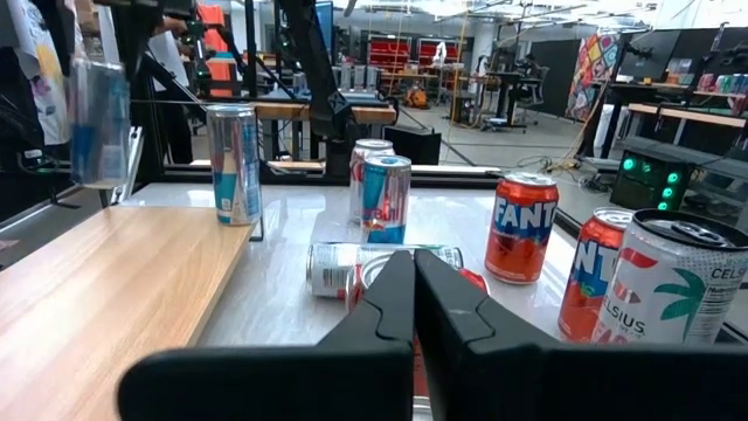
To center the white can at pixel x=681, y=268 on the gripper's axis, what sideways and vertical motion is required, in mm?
right: 151 millimeters / down: 42 millimeters
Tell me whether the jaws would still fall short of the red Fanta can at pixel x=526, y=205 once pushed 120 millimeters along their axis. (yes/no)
yes
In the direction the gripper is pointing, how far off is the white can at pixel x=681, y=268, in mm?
79 millimeters
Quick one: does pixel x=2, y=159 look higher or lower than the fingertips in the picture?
higher
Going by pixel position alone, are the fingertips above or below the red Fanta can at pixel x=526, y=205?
below
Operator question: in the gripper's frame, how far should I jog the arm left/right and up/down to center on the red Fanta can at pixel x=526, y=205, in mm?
right: 153 millimeters / down: 82 millimeters
